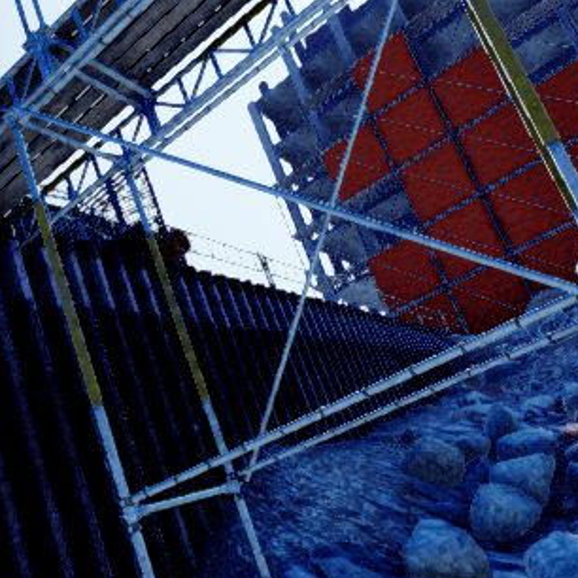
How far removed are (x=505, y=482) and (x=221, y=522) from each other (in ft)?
16.8

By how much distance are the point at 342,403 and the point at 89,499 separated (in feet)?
15.5

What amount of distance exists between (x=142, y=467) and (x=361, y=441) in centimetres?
699

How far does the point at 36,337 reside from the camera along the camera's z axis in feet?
25.9

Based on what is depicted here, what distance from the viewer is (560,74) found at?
1350 inches

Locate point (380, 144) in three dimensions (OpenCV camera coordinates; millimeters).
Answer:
(6263, -9513, 42450)

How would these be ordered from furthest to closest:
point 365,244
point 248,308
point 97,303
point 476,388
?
point 365,244 > point 476,388 > point 248,308 > point 97,303

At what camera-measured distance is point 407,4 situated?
4359 centimetres

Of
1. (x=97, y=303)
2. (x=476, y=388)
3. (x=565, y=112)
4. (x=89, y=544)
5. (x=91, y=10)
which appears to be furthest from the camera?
(x=565, y=112)

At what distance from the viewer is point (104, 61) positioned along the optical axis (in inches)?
268

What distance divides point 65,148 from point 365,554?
6.80 meters

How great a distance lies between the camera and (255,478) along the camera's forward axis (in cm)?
1007

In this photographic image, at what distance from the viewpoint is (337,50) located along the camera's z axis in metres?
45.1

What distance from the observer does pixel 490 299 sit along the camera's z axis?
113ft

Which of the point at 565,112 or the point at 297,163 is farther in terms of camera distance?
the point at 297,163

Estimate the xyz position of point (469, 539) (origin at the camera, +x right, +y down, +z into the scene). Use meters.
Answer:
(2.36, 3.29, 7.50)

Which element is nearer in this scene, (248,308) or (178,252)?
(178,252)

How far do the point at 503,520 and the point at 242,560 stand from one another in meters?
4.35

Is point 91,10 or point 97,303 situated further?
point 97,303

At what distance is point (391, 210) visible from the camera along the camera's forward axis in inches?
1567

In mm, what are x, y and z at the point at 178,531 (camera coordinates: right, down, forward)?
(-1550, 3435, 8162)

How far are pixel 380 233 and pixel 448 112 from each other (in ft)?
33.9

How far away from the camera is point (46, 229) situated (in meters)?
5.73
